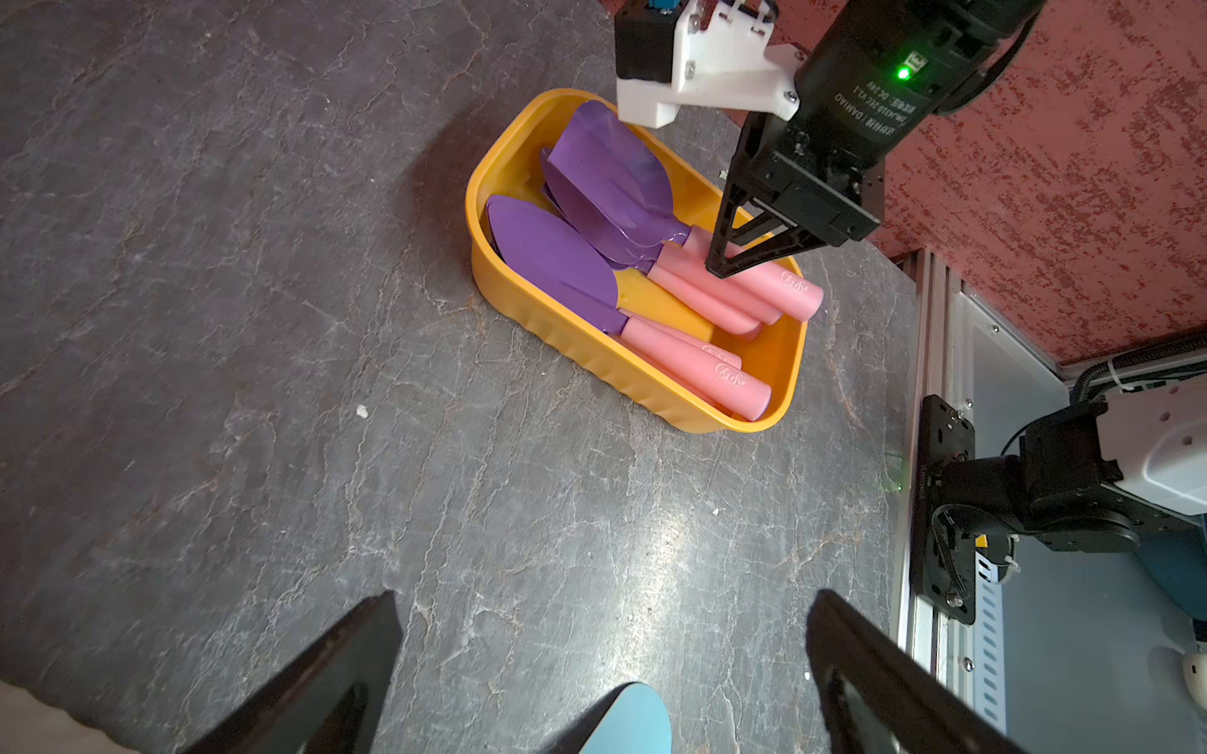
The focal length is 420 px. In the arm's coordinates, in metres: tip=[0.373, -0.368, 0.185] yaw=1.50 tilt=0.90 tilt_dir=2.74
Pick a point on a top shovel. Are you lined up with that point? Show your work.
Top shovel: pixel (608, 169)
Going straight down, the gripper lands at: (486, 574)
Offset right in the picture ≈ 0.048 m
Offset up in the picture ≈ 0.233 m
Picture right, in the arm's axes = (cos(yaw), sin(yaw)) = (cos(1.50), sin(1.50)) = (0.071, 0.997)
Picture up, in the arm's axes = (-sin(yaw), cos(yaw)) = (-0.997, 0.071)
Move = offset right * picture right + offset up * picture up = 0.048 * (0.071, 0.997) + 0.233 * (-0.997, 0.071) = (-0.229, 0.064) m
Goal = tip + move = (0.373, -0.368) + (-0.229, 0.064) = (0.144, -0.304) m
Distance to move = sqrt((-0.229)^2 + 0.064^2) = 0.238 m
Lined up (within 0.02 m)? 0.238 >= 0.02, so no
